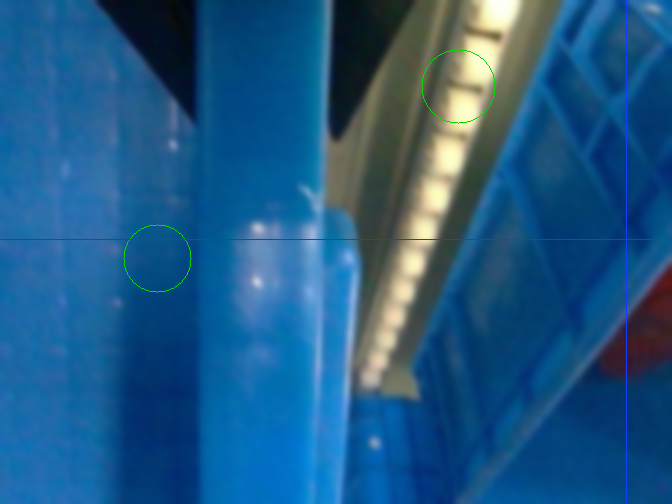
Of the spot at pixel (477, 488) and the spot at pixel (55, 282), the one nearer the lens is the spot at pixel (55, 282).
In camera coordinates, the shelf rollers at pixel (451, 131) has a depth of 39 centimeters.
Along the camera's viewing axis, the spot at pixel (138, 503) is 24 centimeters out.
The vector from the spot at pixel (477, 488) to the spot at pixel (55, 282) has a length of 33 centimeters.
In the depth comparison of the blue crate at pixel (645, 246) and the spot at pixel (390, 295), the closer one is the blue crate at pixel (645, 246).
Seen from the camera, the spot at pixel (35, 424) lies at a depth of 23 centimeters.
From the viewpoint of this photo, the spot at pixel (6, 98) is 21 centimeters away.
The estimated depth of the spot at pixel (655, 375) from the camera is 62 centimeters.
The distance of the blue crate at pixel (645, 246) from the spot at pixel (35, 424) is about 26 centimeters.
